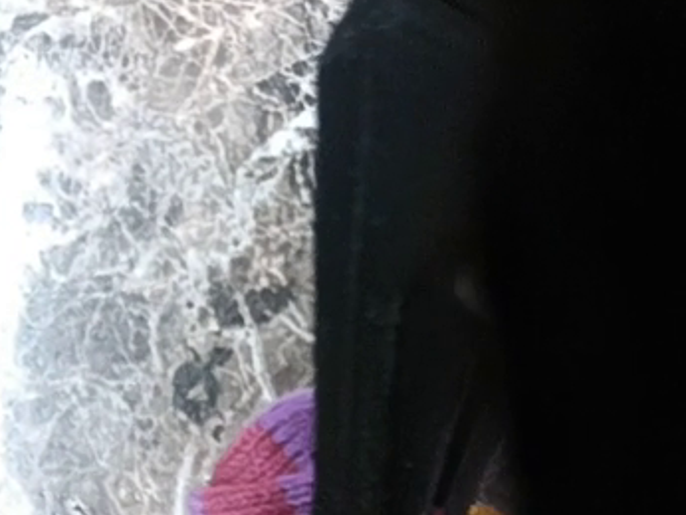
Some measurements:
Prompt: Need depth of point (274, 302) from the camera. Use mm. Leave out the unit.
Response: 90

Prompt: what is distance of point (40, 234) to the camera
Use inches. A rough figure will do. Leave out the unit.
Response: 3

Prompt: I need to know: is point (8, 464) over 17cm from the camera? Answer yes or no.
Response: no

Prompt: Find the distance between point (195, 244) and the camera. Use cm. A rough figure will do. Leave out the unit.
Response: 9

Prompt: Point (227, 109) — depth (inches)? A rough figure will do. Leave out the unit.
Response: 3

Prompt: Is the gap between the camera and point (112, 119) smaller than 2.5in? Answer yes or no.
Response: no

